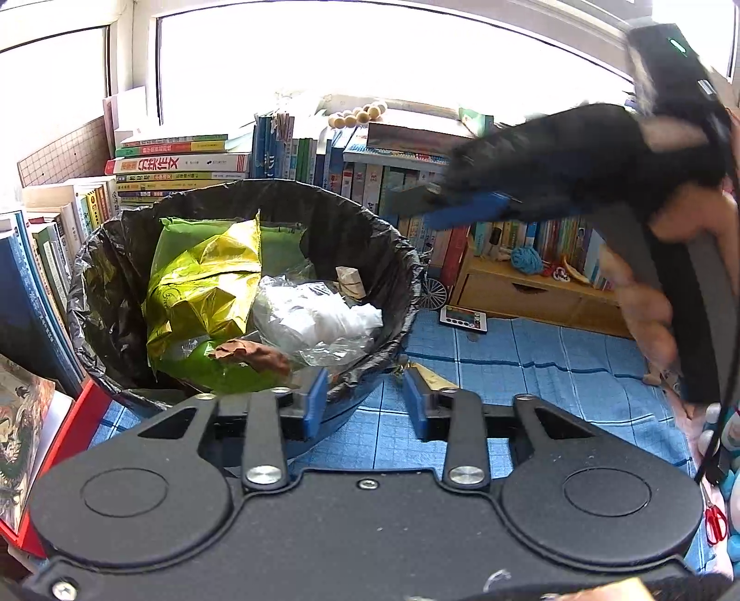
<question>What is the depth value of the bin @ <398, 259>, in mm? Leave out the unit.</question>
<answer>277</answer>
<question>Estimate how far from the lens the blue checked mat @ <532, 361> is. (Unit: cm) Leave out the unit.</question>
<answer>50.8</answer>
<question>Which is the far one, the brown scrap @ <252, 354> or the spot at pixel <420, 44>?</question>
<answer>spot at pixel <420, 44></answer>
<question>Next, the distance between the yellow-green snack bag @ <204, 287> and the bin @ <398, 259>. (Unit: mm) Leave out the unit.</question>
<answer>154</answer>
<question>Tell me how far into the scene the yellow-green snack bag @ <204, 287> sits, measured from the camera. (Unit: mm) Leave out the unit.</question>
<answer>242</answer>
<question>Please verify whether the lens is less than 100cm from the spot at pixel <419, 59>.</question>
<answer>yes</answer>
